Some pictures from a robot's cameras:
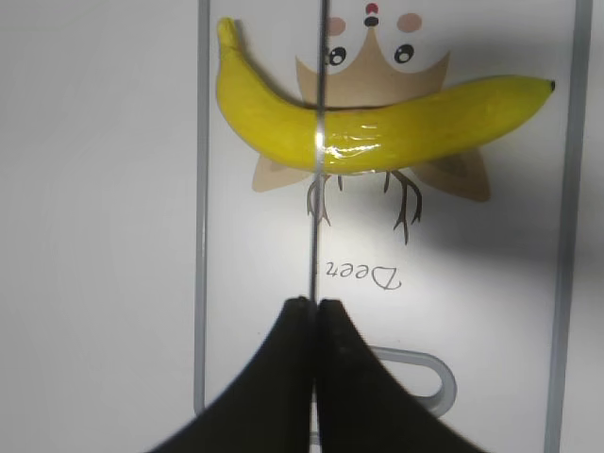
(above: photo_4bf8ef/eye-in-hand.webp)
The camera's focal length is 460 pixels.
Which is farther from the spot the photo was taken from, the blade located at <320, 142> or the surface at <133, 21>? The surface at <133, 21>.
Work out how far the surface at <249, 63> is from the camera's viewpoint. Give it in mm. 290 millimetres.
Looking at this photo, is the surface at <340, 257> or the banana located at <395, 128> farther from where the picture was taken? The surface at <340, 257>.
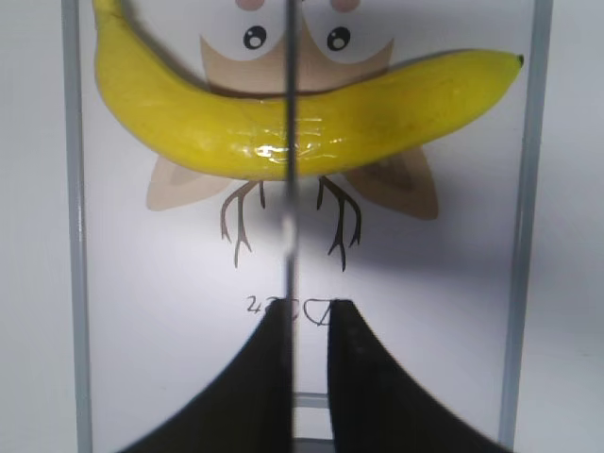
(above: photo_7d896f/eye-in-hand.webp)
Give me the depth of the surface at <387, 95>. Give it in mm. 187 millimetres.
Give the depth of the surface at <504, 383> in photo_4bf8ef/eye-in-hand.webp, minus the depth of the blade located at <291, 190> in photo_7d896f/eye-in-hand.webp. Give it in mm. 44 millimetres.
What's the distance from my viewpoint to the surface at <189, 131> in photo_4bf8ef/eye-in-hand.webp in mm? 308 millimetres.
